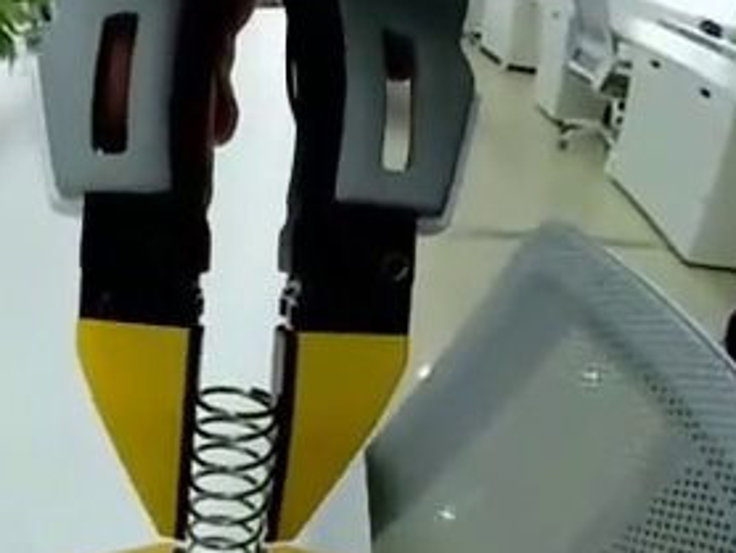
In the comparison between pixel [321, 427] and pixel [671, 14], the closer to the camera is pixel [321, 427].
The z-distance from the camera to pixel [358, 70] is 9.6 centimeters.
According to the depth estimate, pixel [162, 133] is 8.9 centimeters from the camera.
